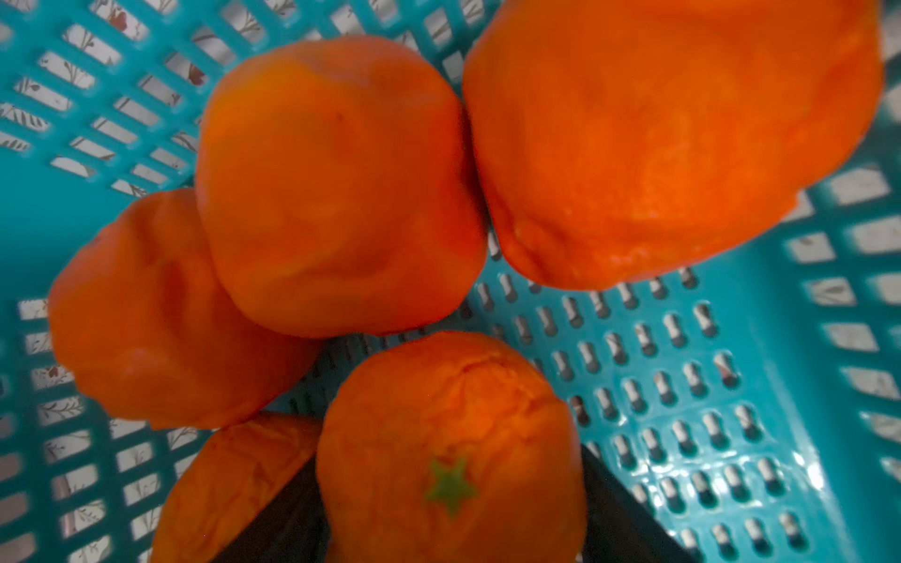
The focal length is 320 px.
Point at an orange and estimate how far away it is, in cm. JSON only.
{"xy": [448, 462], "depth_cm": 6.0}
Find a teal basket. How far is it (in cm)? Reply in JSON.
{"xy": [724, 370], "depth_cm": 9.8}
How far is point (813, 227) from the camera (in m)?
0.084
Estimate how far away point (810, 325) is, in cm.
8.9
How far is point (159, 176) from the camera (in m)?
0.129
